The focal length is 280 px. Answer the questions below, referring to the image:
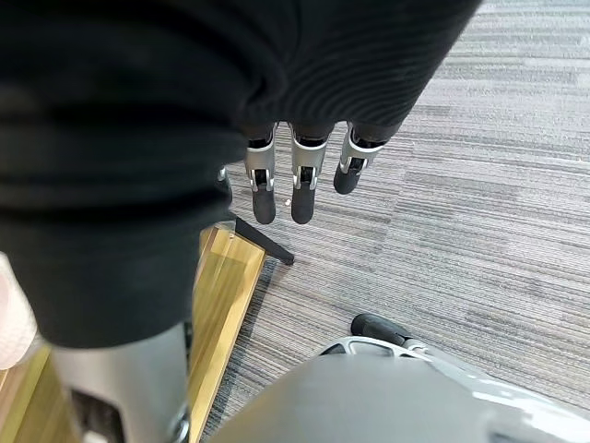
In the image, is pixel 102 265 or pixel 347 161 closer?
pixel 102 265

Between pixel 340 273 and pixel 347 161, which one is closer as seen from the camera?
pixel 347 161

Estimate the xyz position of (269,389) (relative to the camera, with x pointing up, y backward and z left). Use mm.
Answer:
(-48, -85, 5)

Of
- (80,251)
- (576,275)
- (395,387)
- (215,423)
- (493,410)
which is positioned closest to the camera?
(80,251)

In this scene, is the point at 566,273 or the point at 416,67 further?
the point at 566,273

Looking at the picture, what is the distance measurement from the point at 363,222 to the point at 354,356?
20.56 inches

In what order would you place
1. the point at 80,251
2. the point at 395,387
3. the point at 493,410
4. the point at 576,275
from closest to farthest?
the point at 80,251 < the point at 395,387 < the point at 493,410 < the point at 576,275

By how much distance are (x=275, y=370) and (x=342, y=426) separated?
585 millimetres

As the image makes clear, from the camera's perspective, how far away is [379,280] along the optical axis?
56.2 centimetres

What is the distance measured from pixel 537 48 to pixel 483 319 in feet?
1.881

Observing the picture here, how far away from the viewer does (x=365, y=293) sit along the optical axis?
1.853ft

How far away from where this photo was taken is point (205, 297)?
57.9cm

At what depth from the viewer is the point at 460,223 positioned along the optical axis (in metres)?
0.535

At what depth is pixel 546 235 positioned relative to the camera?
0.480 metres

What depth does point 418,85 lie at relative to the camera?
6.6 cm

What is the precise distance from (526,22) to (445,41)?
842mm

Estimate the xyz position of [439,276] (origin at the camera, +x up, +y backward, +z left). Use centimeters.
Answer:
(-8.5, -52.5, -28.6)

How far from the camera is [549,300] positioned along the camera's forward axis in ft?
1.490

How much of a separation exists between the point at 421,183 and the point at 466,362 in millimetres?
343

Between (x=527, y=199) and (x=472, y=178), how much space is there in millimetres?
97

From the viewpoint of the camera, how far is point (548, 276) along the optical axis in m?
0.464

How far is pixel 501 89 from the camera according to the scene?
57.6 centimetres

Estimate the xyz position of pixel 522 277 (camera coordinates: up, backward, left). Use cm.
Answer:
(-7.9, -47.7, -40.4)
